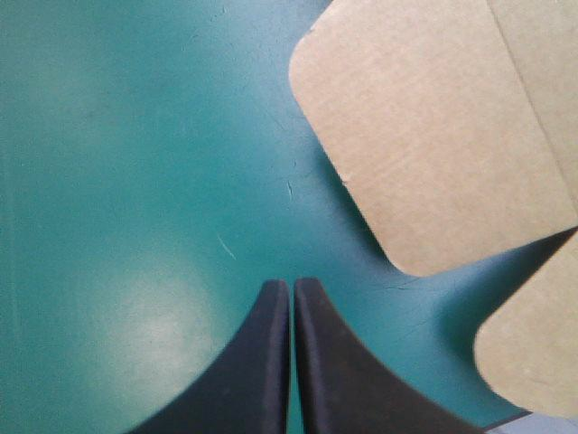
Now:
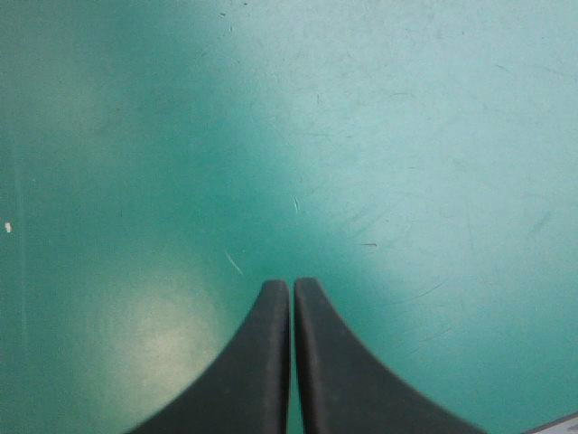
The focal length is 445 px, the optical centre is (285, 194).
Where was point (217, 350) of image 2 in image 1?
[210, 335]
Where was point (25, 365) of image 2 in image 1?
[18, 351]
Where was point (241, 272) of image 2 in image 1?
[234, 258]
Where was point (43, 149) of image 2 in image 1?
[33, 134]
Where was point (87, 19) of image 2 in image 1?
out of view
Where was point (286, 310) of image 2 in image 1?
on the gripper
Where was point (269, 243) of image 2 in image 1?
[262, 229]
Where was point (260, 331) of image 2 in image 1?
on the gripper
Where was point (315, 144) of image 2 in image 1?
[309, 128]
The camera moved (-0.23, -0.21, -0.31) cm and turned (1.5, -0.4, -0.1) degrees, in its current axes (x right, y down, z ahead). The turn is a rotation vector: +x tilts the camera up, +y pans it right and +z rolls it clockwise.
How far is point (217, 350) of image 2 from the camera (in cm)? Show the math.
In image 1: (210, 335)
Lens distortion: small
Without the rotation = (210, 335) rotated by (-1.5, 0.4, 0.1) degrees = (212, 348)
Parallax in x = 212 - 217 = -5 px, too small to triangulate
Depth ~ 27.6 cm
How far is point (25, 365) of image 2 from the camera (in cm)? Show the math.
In image 1: (18, 351)
Lens distortion: small
Without the rotation = (18, 351) rotated by (-1.5, 0.4, 0.1) degrees = (19, 363)
Parallax in x = 19 - 25 = -6 px, too small to triangulate
Depth ~ 29.1 cm
